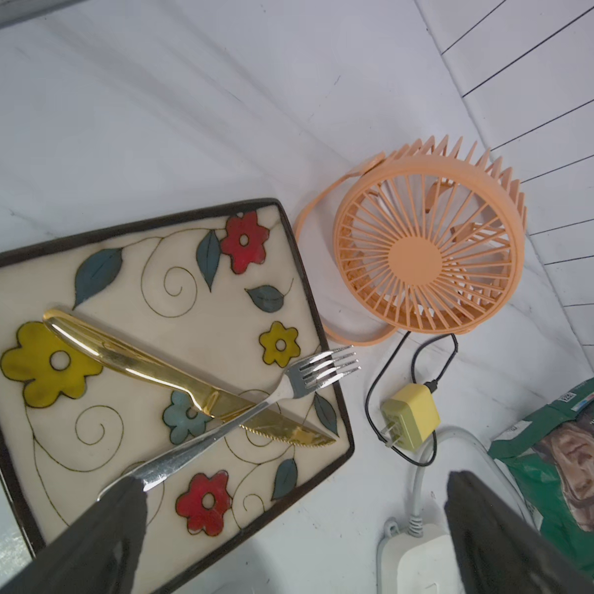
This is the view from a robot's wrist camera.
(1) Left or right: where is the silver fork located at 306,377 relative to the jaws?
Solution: right
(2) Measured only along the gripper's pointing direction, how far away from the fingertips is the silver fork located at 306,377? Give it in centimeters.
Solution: 15.0
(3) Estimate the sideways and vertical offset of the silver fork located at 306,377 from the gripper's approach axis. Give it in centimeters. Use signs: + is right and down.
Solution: (2.6, 8.9)
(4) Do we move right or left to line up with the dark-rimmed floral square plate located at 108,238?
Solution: left
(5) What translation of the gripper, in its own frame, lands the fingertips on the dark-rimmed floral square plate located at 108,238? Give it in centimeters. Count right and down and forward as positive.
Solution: (-10.5, -2.3, 14.1)
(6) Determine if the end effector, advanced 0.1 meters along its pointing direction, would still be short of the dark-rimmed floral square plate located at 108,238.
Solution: Yes
